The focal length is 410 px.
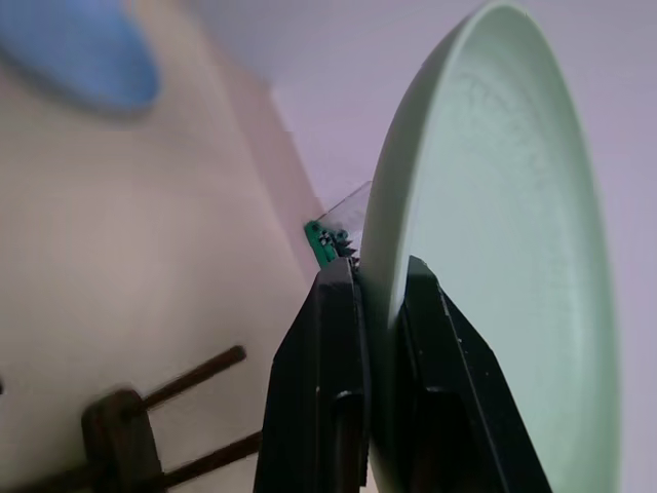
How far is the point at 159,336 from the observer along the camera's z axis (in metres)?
0.260

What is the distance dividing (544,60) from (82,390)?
0.859 ft

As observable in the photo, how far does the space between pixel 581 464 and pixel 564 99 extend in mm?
162

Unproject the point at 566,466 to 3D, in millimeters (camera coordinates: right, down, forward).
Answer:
(103, 94, 170)

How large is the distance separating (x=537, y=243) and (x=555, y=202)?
2.6cm

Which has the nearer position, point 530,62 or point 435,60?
point 435,60

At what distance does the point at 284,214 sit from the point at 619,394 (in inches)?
16.71

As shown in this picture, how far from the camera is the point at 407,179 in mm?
75

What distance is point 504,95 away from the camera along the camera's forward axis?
0.158 m

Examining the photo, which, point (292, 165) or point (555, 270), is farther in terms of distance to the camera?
point (292, 165)

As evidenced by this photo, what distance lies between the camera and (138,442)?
0.655 feet

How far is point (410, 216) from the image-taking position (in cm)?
7.3

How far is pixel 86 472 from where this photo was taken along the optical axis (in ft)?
0.602

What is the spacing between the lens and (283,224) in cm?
53.5

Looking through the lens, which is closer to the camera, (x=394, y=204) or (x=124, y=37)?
(x=394, y=204)

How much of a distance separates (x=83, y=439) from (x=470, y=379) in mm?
206

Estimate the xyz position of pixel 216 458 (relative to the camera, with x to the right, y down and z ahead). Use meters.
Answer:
(-0.045, 0.090, 0.170)

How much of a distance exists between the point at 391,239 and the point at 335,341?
0.071ft

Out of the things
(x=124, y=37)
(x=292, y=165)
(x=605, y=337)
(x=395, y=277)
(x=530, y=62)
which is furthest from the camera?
(x=292, y=165)

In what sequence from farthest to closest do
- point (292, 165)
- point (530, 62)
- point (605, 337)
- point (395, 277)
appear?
point (292, 165)
point (605, 337)
point (530, 62)
point (395, 277)

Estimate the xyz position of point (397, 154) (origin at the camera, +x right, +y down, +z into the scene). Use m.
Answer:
(0.015, -0.018, 0.081)

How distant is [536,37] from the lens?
148 mm

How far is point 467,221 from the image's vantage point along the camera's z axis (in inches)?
5.99
